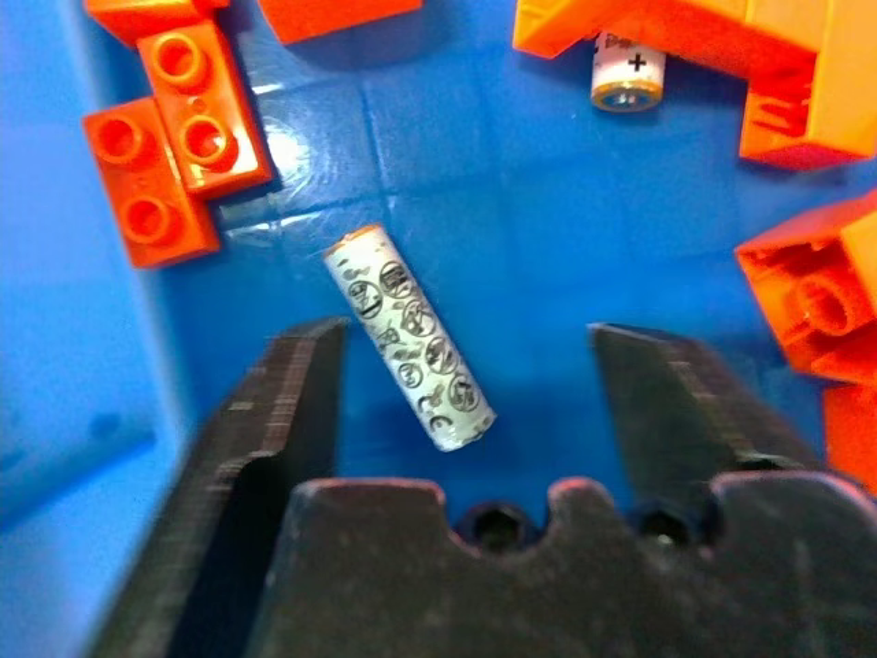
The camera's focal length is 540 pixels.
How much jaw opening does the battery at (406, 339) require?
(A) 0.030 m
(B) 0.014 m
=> (B)
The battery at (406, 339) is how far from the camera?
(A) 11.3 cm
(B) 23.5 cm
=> (A)
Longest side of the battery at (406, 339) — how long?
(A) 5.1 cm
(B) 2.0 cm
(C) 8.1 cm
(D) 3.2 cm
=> (A)
